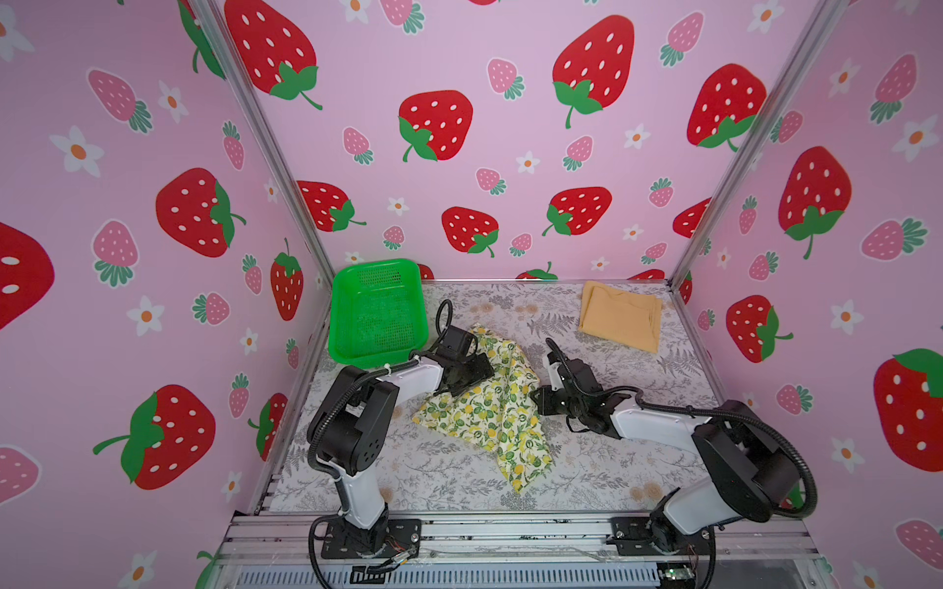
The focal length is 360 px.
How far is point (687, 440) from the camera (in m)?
0.52
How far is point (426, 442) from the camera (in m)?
0.89
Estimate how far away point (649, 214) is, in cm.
107.8
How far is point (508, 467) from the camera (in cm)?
84.6
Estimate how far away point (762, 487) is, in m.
0.44
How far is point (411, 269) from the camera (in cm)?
117.9
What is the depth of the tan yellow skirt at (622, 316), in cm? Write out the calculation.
Endpoints: (582, 305), (661, 327)
Real size ≈ 25.2 cm
Size in the image = √((661 − 582)² + (327 − 305)²) = 82 px
Distance = focal length × real size / size in the image = 360 × 25.2 / 82 = 110.6 cm
